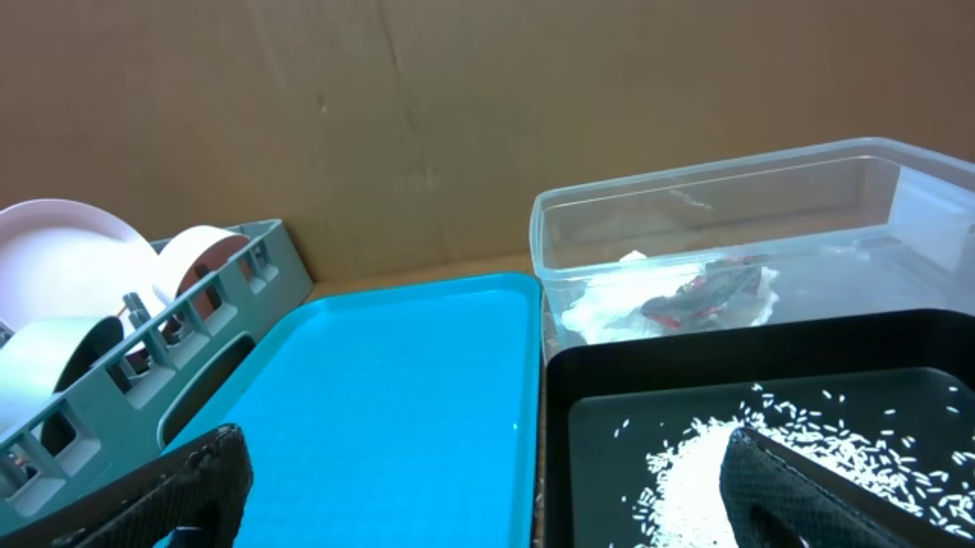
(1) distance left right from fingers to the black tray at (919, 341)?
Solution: Right: 28.2 centimetres
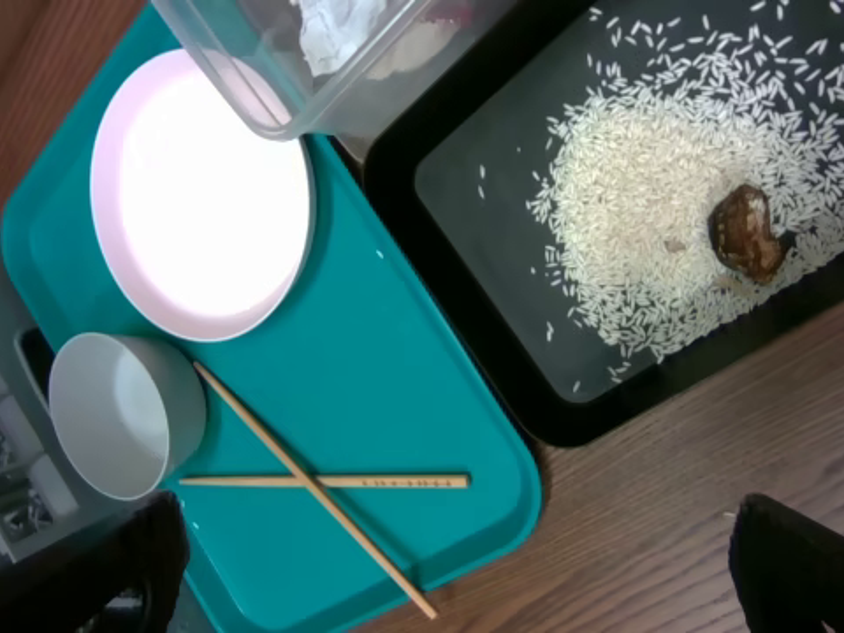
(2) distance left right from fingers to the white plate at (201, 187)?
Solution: Left: 17.5 centimetres
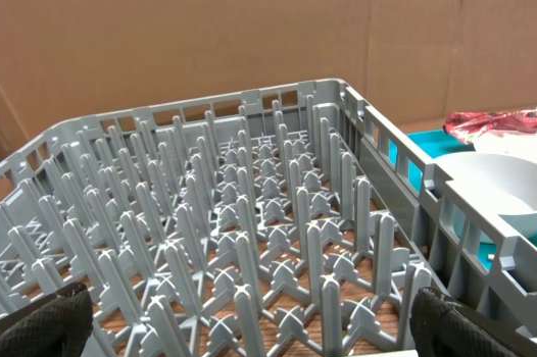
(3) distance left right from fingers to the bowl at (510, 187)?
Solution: Right: 28.1 centimetres
